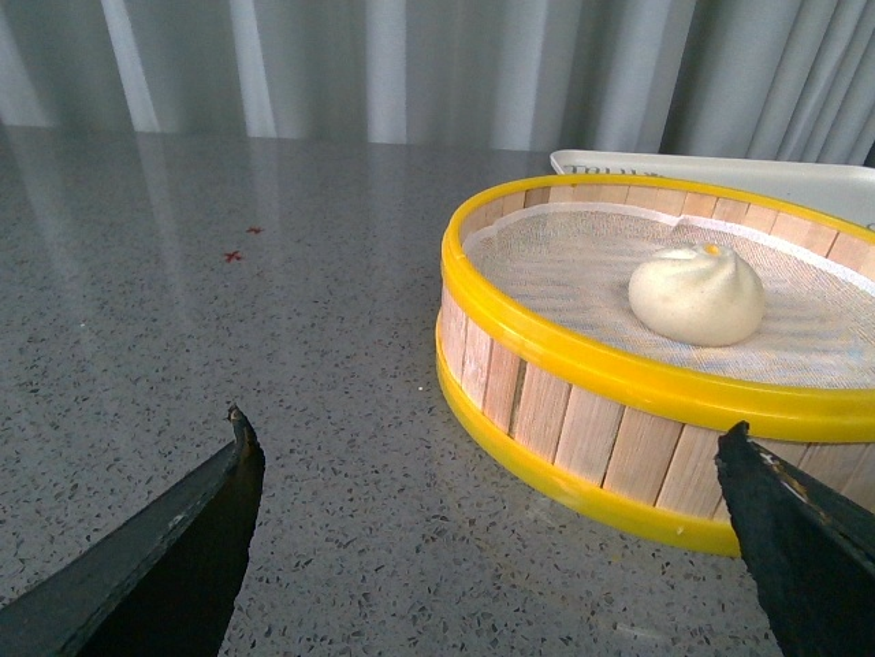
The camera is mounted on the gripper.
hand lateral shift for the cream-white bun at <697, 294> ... 10.5 centimeters to the right.
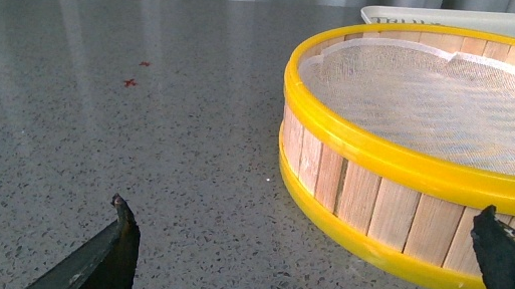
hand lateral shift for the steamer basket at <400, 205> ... 5.1 centimeters to the right.
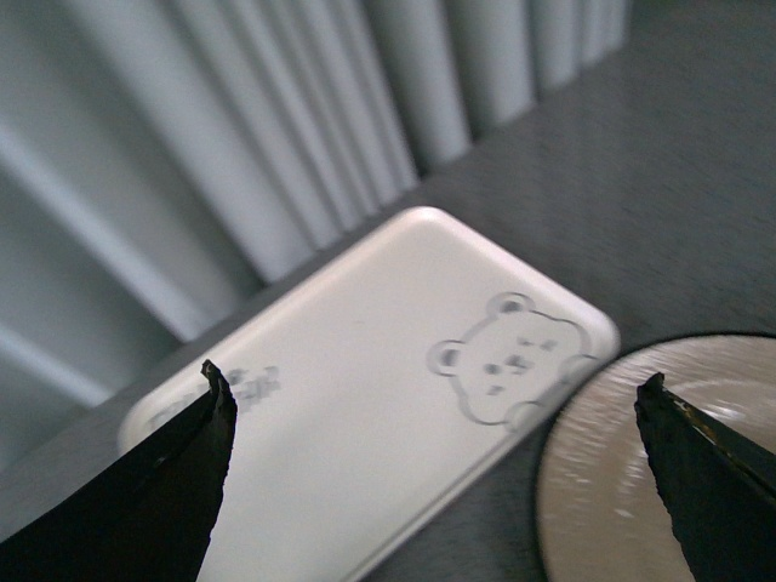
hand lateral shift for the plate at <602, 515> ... 10.5 centimeters to the right.
